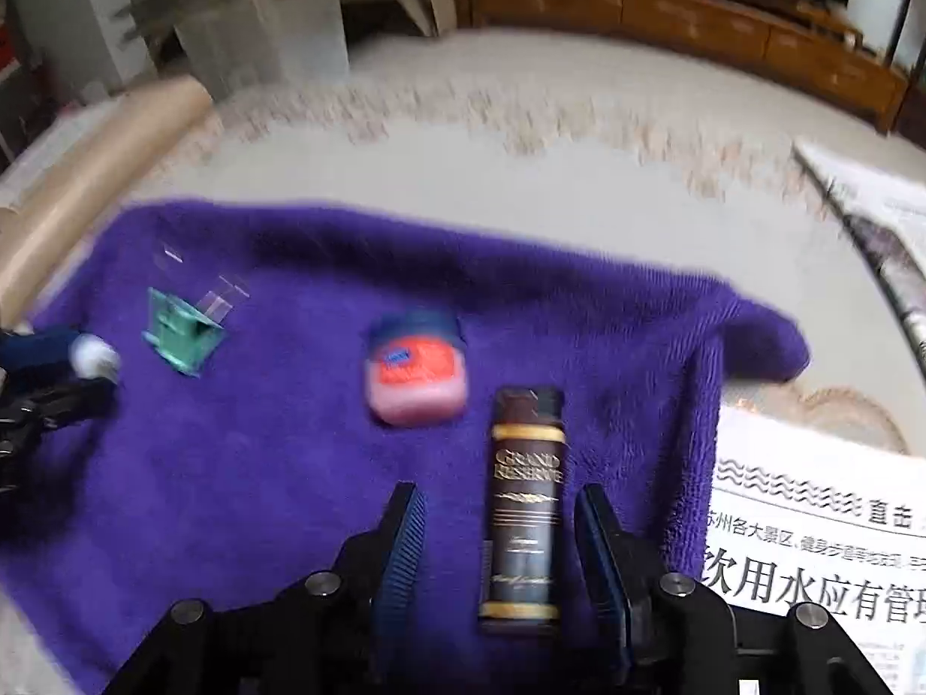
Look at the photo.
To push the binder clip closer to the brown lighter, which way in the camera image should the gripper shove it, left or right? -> right
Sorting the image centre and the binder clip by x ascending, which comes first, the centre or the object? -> the object
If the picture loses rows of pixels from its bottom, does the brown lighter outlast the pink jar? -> no
